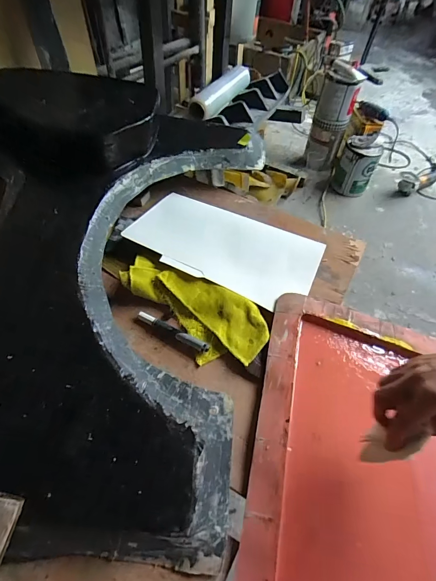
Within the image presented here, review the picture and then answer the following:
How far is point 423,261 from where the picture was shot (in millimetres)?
1329

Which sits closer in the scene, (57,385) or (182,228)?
(57,385)

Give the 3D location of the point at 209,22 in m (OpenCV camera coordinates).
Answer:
(-0.039, -1.303, 1.620)

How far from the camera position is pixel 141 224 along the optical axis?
26.11 inches

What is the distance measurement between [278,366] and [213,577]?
0.262 meters

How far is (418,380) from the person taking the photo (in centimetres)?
34.0

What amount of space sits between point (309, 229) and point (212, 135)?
35.4 cm

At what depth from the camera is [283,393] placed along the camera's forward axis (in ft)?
1.557

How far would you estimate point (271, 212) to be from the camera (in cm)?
76.8

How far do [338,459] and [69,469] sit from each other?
1.127ft

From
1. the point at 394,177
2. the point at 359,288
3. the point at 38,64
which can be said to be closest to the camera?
the point at 38,64

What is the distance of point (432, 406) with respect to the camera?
327 mm

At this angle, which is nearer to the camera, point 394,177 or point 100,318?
point 100,318

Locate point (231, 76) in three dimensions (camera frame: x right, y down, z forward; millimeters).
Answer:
(55, -845, 1318)

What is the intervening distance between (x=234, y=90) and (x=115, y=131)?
907 mm

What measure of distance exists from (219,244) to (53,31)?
73.2 centimetres

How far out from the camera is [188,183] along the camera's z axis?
2.706 ft

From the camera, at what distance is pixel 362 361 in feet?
1.732

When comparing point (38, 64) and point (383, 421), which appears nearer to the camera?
point (383, 421)

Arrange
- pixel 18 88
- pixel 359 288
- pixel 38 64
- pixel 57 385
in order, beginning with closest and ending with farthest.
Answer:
1. pixel 57 385
2. pixel 18 88
3. pixel 38 64
4. pixel 359 288

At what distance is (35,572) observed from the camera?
36.4cm

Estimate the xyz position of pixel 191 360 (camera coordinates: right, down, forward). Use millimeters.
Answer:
(-42, 111, 529)

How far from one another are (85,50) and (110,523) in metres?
1.239
